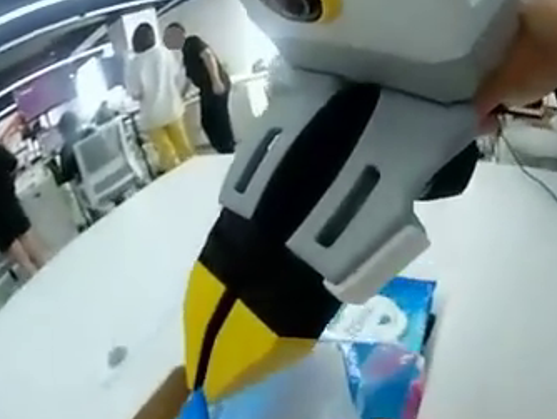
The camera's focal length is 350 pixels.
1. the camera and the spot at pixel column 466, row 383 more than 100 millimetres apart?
Yep
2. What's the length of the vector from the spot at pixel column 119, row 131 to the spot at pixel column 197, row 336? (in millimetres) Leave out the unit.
2943
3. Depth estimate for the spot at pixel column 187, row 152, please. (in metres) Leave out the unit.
3.217
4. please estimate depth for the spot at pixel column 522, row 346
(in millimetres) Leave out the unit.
279
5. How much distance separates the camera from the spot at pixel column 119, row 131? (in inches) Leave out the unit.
104.6
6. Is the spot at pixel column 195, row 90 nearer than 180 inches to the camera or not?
Yep
